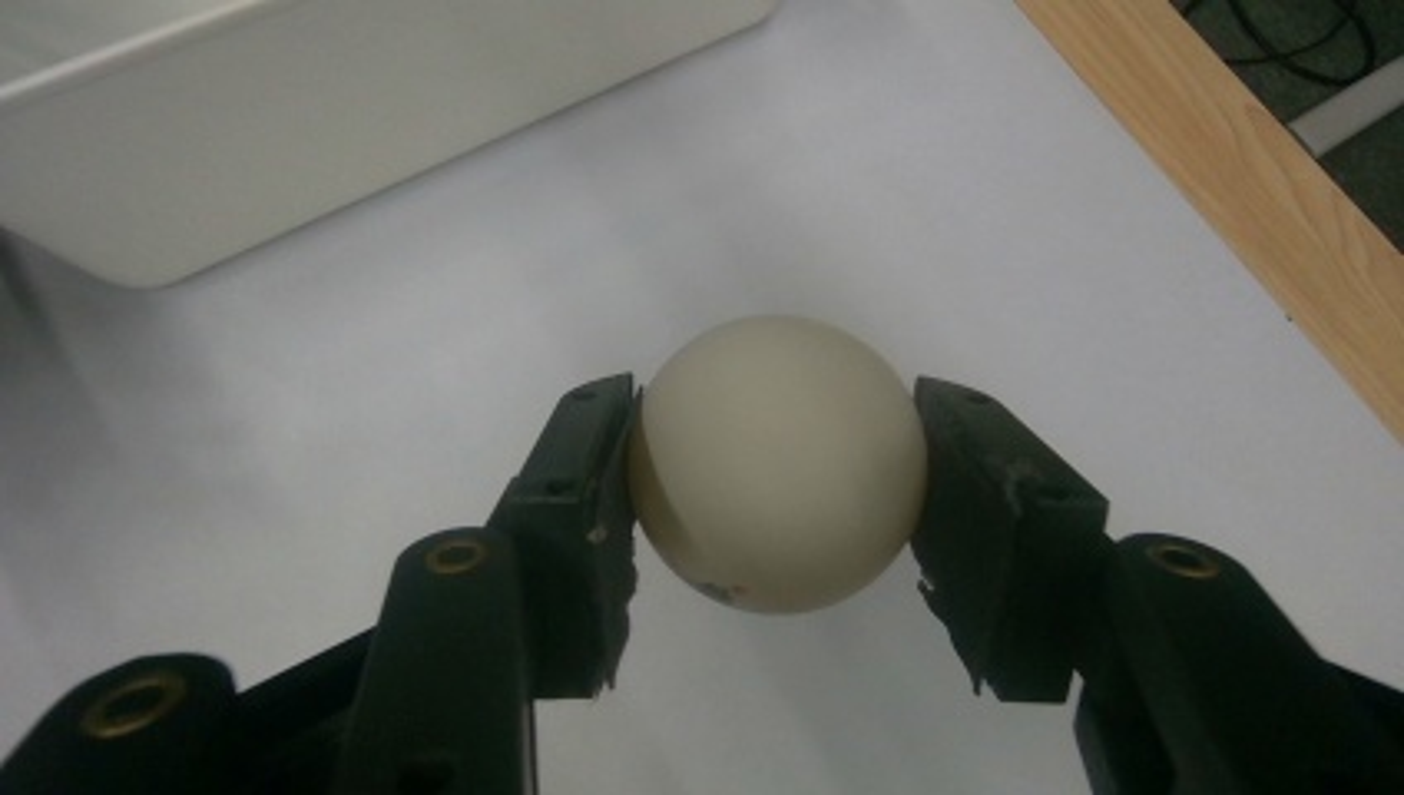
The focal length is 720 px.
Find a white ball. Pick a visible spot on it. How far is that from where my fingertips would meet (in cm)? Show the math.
Where the fingertips would meet: pixel (757, 438), depth ≈ 11.2 cm
White ball: pixel (776, 445), depth ≈ 8.8 cm
Ahead = object depth - fingertip depth = 8.8 - 11.2 = -2.4 cm
Right of the fingertips ≈ 0.0 cm
Down from the fingertips ≈ -0.1 cm
Straight-line distance = sqrt(ahead^2 + right^2 + down^2) = sqrt((-2.4)^2 + 0.0^2 + (-0.1)^2) = 2.4 cm
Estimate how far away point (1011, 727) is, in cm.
23.2
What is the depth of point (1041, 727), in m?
0.23
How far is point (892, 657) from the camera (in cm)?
23.4
